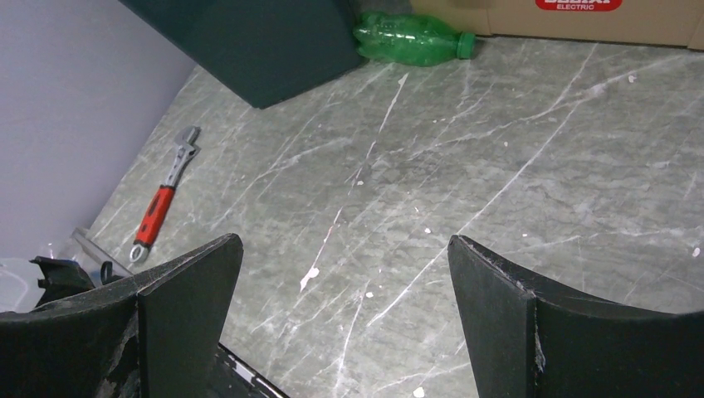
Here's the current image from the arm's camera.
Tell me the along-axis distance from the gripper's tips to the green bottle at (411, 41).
380 mm
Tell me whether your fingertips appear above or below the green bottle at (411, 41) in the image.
below
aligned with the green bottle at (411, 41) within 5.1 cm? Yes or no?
no
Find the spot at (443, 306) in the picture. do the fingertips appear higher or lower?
higher
